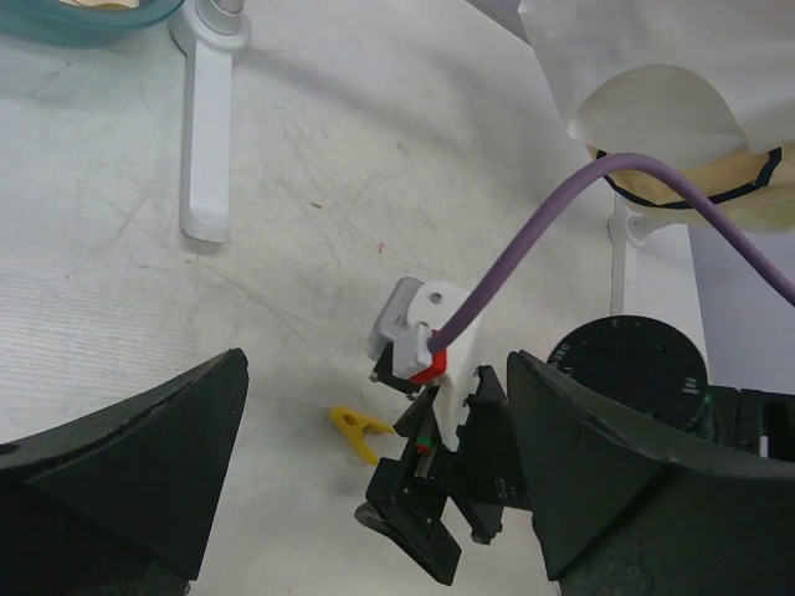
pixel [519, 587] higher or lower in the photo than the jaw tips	lower
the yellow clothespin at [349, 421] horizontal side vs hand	left
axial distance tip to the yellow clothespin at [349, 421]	0.095m
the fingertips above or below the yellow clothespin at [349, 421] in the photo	above
